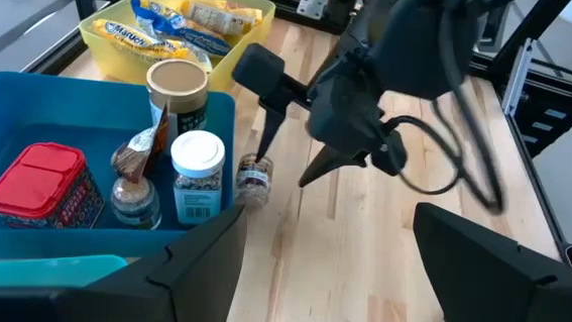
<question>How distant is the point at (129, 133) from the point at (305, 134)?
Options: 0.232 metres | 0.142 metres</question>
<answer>0.232 metres</answer>
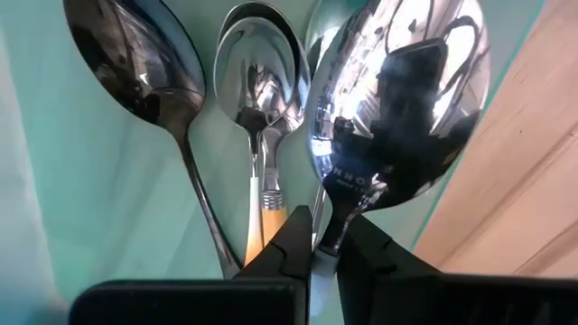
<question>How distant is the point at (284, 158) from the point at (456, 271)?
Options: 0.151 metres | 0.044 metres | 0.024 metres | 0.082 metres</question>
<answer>0.151 metres</answer>
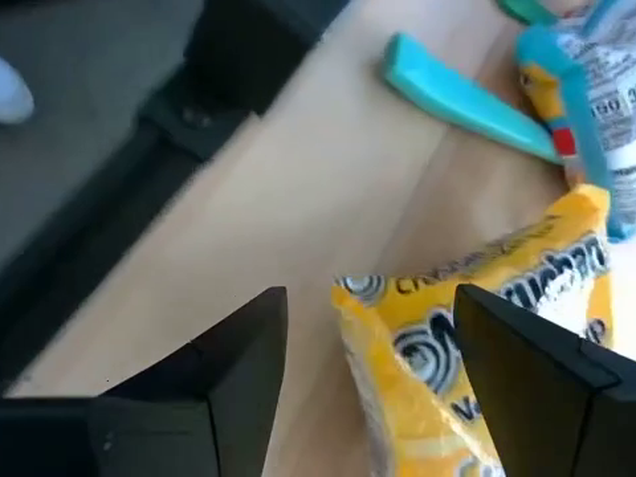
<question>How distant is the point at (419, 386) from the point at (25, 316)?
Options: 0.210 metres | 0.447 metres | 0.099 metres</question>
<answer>0.099 metres</answer>
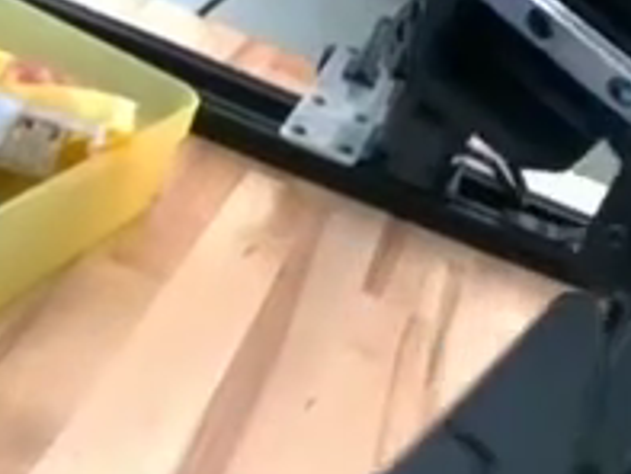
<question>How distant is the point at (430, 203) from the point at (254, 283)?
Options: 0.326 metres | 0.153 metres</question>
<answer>0.153 metres</answer>
